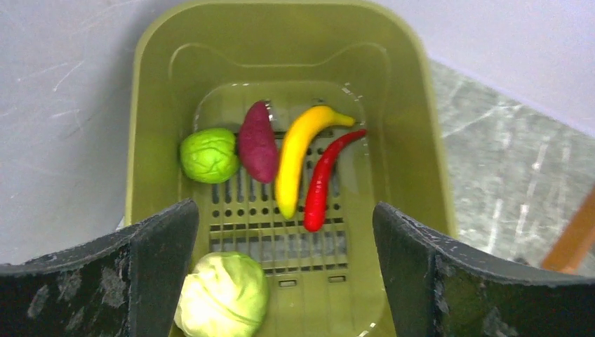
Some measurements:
How far left or right should I steer the arm to line up with the yellow banana at [318, 117]?
Answer:
Centering the tool tip on the yellow banana at [318, 117] calls for a sideways translation of 3 cm to the right.
How far in the gripper's pointing direction does the olive-green plastic tub at [300, 54] lie beyond the fingertips?
Answer:
The approach depth from the fingertips to the olive-green plastic tub at [300, 54] is about 27 cm.
What is the forward (approach-axis) distance from the jaw tips to the yellow banana at [318, 117]?
Answer:
In the gripper's forward direction, the gap from the tips to the yellow banana at [318, 117] measures 22 cm.
